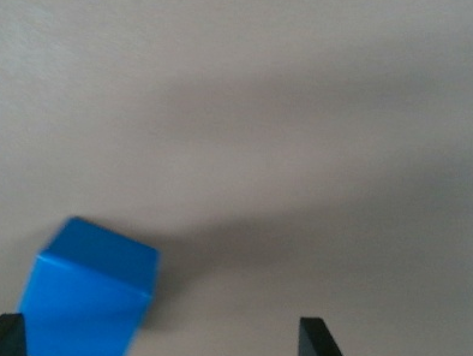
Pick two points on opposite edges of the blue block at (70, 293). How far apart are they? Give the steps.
True size ≈ 4.9 cm
Edges: (30, 278), (140, 321)
Size in pixels = √((140 − 30)² + (321 − 278)²) = 118 px
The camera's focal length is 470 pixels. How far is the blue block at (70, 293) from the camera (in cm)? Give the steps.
Depth = focal length × true size / size in pixels = 470 × 4.9 / 118 = 19.5 cm
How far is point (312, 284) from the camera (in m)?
0.246
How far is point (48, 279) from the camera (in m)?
0.193
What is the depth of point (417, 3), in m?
0.218
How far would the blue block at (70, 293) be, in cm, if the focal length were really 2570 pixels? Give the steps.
Depth = focal length × true size / size in pixels = 2570 × 4.9 / 118 = 106.7 cm
